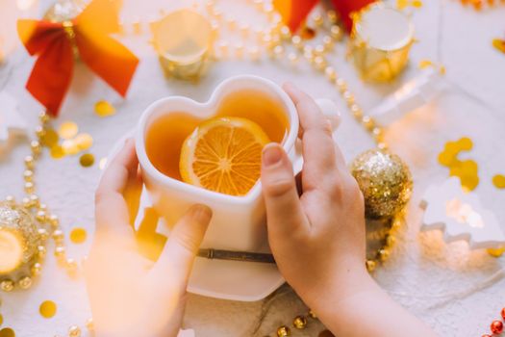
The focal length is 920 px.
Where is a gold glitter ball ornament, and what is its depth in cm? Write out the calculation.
Pixel: (382, 182)
Endpoints: (369, 150), (395, 214)
Apparent size = sqrt((395 - 369)**2 + (214 - 150)**2) = 69 px
Actual size ~ 4.7 cm
Distance from the camera = focal length * actual size / apparent size = 920 * 4.7 / 69 = 62.7 cm
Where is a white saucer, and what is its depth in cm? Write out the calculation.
Pixel: (219, 270)
Endpoints: (108, 162), (262, 298)
Apparent size = sqrt((262 - 108)**2 + (298 - 162)**2) = 205 px
Actual size ~ 13.6 cm
Distance from the camera = focal length * actual size / apparent size = 920 * 13.6 / 205 = 61.0 cm
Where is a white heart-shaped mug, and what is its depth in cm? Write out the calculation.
Pixel: (226, 208)
Endpoints: (203, 246), (261, 77)
Apparent size = sqrt((261 - 203)**2 + (246 - 77)**2) = 179 px
Actual size ~ 11.2 cm
Distance from the camera = focal length * actual size / apparent size = 920 * 11.2 / 179 = 57.6 cm
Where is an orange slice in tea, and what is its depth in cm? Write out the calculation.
Pixel: (223, 155)
Endpoints: (181, 171), (268, 139)
Apparent size = sqrt((268 - 181)**2 + (171 - 139)**2) = 93 px
Actual size ~ 6.0 cm
Distance from the camera = focal length * actual size / apparent size = 920 * 6.0 / 93 = 59.4 cm
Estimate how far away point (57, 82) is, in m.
0.697
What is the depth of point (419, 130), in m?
0.701
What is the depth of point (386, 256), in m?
0.650
